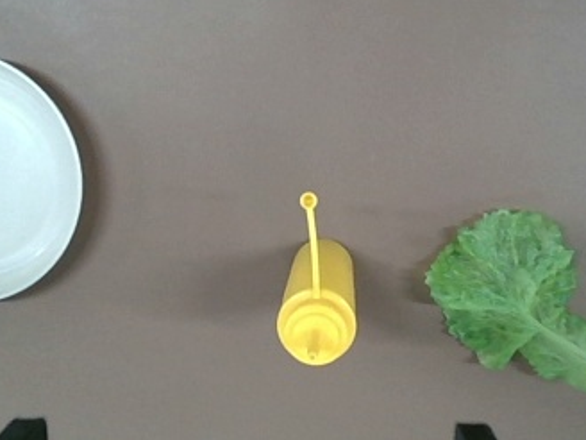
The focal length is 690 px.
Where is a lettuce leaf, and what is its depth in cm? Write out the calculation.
Pixel: (502, 281)
Edge pixels: (475, 222), (555, 378)
Size in the image = sqrt((555 - 475)**2 + (378 - 222)**2) = 175 px
Real size ~ 13.7 cm
Depth = focal length * real size / size in the image = 690 * 13.7 / 175 = 54.0 cm
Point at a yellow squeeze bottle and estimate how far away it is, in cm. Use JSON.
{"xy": [317, 317], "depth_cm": 40.3}
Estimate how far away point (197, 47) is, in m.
0.53
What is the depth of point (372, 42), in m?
0.52
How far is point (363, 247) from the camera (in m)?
0.55
